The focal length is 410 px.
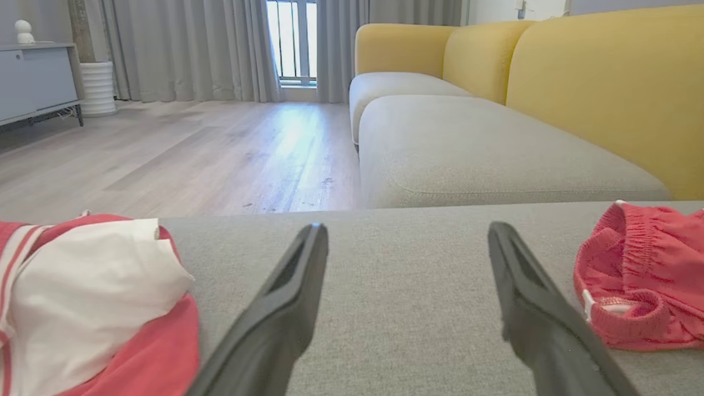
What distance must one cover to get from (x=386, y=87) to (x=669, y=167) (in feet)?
4.208

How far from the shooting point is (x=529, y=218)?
0.446m

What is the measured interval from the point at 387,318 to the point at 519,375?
0.095 metres

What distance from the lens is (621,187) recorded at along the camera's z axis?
67.8 centimetres

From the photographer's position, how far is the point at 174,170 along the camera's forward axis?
1903mm

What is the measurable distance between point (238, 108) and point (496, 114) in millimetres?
2658

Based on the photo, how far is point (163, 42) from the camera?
363.4 cm

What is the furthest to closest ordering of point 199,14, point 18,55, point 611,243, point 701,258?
point 199,14
point 18,55
point 611,243
point 701,258

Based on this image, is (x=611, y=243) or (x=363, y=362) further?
(x=611, y=243)

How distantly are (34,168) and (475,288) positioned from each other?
2.223m

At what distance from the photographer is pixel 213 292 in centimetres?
33.3

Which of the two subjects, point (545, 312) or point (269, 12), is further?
point (269, 12)

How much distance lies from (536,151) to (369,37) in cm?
223.0

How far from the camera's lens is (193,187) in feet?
5.620

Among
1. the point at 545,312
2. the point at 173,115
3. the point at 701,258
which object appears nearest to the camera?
the point at 545,312

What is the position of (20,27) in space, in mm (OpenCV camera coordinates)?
(-1909, -989, 2528)

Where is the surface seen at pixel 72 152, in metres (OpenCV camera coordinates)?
(-1.387, -0.225, 2.188)

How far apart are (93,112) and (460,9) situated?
2991 mm

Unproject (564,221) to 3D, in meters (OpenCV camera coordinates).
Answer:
(0.242, 0.027, 0.438)

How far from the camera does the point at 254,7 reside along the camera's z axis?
11.588 ft

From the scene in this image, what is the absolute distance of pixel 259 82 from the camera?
12.283ft

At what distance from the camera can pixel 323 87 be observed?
3.742 m

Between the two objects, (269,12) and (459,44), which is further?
(269,12)
